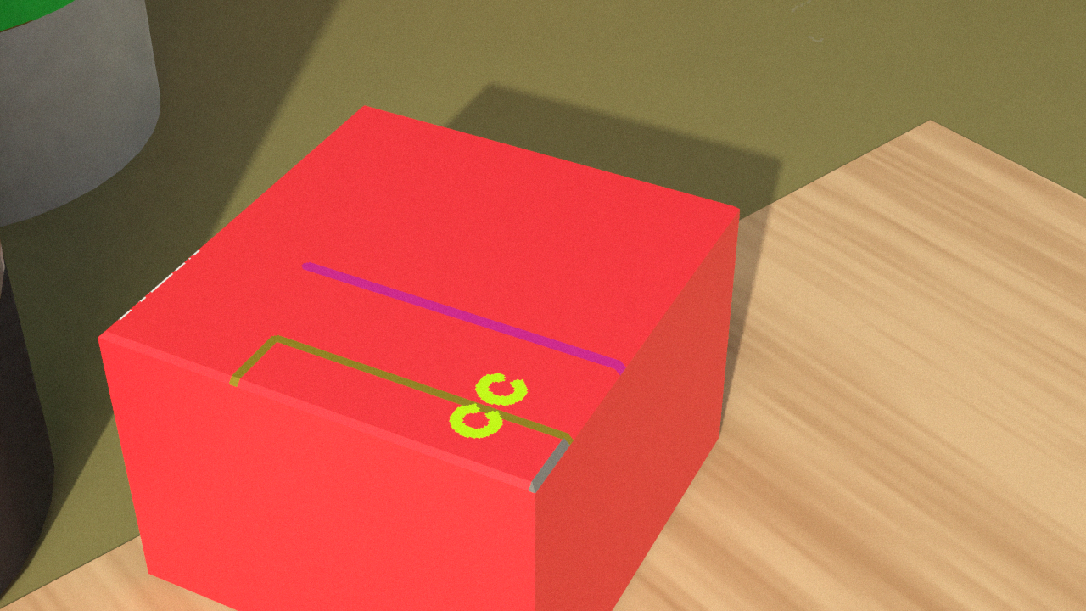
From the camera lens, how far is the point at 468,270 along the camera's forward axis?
8.81 inches

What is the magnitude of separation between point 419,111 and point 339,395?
0.16 m

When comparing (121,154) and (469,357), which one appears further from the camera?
(121,154)

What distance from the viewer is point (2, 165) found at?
309 millimetres

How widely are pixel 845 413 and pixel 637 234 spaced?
6.1cm

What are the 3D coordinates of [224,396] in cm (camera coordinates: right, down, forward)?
(-4.1, 1.2, 20.8)

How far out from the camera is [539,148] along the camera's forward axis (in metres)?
0.34

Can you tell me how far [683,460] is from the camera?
0.25m

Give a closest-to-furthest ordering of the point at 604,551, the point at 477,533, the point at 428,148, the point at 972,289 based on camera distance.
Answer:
the point at 477,533 → the point at 604,551 → the point at 428,148 → the point at 972,289

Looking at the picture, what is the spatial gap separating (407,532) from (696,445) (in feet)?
0.21

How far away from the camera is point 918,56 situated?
1.214 ft

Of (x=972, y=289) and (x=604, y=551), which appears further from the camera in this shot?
(x=972, y=289)

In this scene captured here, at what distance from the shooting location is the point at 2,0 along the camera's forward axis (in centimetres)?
29.2

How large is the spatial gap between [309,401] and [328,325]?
0.050ft

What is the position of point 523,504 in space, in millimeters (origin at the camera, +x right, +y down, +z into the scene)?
(-2, 24, 192)

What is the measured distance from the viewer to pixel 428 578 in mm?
209

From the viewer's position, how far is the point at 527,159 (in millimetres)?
246

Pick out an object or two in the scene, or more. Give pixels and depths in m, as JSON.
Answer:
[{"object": "box", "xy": [426, 380], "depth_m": 0.205}]
